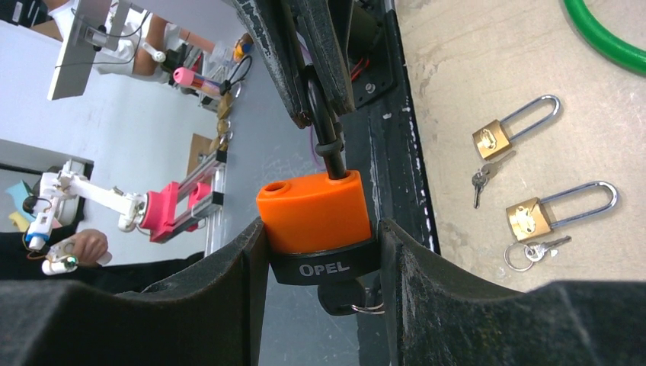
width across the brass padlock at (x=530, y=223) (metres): 0.026
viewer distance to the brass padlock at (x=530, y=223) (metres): 0.265
